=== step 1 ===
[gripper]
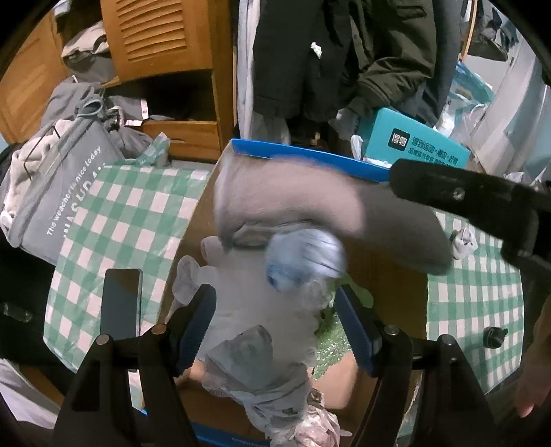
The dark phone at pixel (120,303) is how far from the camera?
24.0 centimetres.
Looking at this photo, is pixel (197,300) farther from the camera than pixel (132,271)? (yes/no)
No.
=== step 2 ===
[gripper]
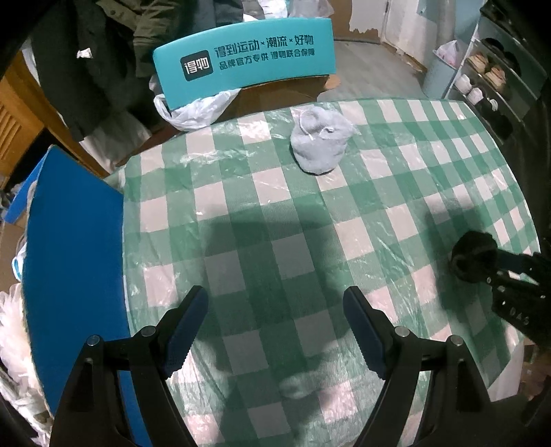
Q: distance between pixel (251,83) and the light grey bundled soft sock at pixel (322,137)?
26.7 centimetres.
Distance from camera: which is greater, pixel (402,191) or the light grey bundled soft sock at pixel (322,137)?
Pixel (402,191).
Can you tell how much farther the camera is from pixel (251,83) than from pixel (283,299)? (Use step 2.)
15.7 centimetres.
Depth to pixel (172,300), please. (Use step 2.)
15.6 centimetres.
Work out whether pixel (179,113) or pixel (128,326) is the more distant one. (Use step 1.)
Pixel (179,113).
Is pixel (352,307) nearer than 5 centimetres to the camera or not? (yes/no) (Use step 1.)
No.
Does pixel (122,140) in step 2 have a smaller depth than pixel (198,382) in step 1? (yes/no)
No.
